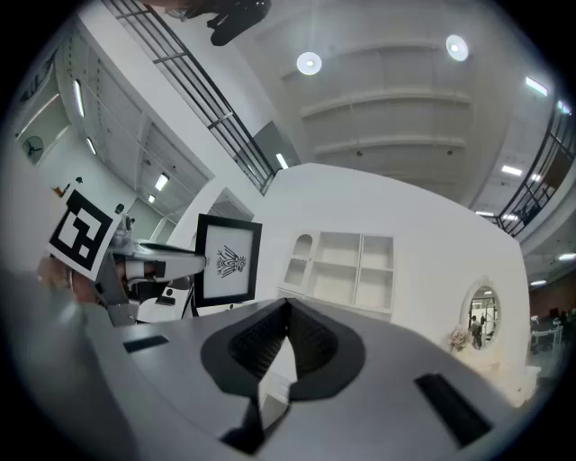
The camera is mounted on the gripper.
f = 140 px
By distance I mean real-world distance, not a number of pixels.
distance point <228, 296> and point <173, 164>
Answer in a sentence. I get 299.8 cm.
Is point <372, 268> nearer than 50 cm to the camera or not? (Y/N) N
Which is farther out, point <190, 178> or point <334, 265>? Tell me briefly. Probably point <190, 178>.
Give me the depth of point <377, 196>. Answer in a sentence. I'd say 155.8 cm.
